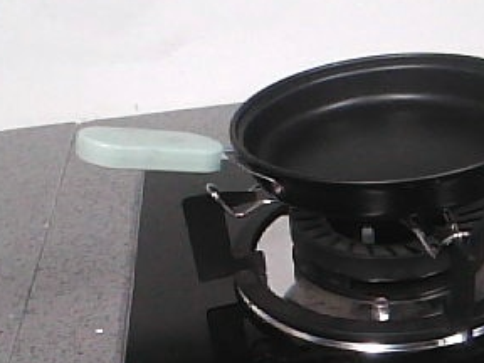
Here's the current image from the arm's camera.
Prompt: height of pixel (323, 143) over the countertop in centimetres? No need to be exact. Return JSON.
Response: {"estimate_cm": 7}

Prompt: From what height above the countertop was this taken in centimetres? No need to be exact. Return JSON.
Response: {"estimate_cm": 26}

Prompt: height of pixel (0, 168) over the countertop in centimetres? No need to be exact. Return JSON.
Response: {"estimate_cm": 0}

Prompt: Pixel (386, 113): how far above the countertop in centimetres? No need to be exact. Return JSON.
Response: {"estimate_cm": 7}

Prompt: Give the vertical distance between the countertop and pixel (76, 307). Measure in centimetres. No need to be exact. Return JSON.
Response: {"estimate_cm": 0}

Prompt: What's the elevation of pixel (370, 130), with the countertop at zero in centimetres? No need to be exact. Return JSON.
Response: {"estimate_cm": 6}

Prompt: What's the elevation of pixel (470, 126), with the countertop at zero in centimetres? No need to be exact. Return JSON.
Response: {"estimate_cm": 7}

